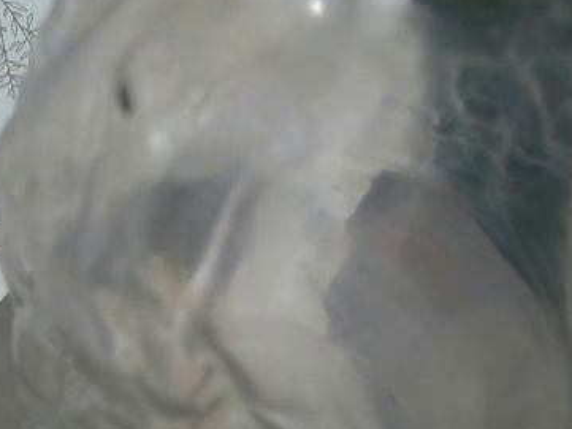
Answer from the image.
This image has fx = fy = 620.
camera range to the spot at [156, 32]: 8.8 inches.
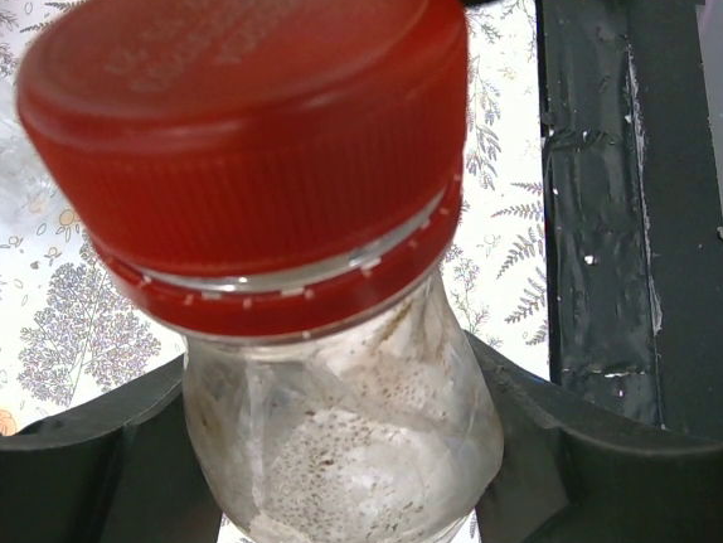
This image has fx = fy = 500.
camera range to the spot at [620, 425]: 3.0 inches.
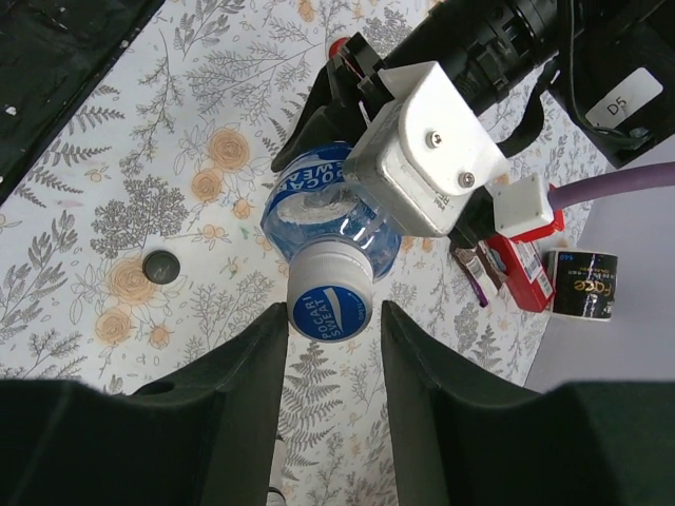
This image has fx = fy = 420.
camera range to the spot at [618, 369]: 23.9 inches.
